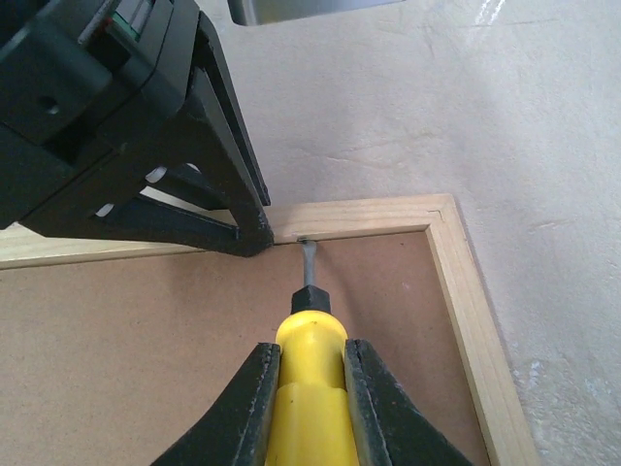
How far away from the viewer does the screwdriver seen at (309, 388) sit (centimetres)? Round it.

8

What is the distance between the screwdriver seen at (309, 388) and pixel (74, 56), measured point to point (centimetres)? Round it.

7

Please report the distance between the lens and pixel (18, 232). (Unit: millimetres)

157

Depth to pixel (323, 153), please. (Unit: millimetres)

196

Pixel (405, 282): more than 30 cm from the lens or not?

nope

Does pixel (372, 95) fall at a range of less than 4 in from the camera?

nope

